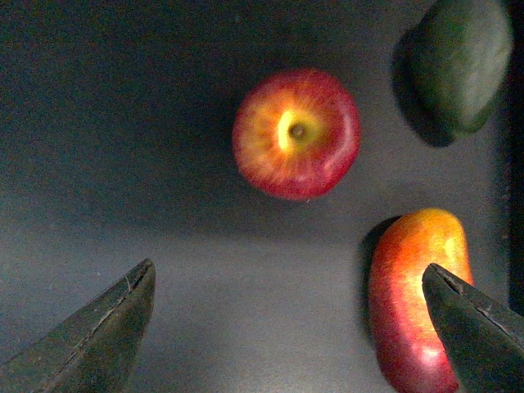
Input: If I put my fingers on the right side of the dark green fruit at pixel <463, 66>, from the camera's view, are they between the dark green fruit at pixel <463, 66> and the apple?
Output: no
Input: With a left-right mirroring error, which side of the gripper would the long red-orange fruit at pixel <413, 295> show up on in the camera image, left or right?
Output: left
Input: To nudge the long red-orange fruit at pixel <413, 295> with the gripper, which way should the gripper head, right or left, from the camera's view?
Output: right
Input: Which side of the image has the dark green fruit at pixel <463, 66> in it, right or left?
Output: right
